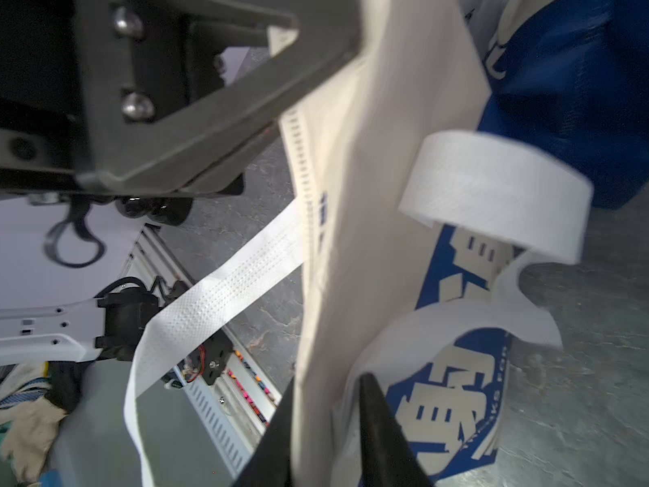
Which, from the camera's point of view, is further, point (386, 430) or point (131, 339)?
point (131, 339)

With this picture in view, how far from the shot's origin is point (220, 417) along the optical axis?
0.428m

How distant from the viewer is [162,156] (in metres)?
0.076

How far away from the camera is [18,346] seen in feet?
1.058

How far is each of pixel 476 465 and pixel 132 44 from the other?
267mm

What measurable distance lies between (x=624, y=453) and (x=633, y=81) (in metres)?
0.251

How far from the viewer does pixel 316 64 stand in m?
0.064

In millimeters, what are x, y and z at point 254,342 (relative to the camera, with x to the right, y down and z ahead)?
(-107, 141, 425)

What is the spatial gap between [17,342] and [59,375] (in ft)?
1.498

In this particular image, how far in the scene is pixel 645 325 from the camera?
21.4cm

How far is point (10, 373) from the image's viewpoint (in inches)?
25.22

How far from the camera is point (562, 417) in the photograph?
0.230 metres

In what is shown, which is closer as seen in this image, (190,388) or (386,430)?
(386,430)

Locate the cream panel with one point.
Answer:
(360, 219)

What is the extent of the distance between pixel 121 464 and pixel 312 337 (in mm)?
697

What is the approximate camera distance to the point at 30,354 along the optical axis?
1.084 feet

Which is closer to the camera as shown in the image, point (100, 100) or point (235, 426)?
point (100, 100)

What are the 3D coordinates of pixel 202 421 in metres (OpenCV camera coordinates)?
(-0.193, 0.263, 0.445)
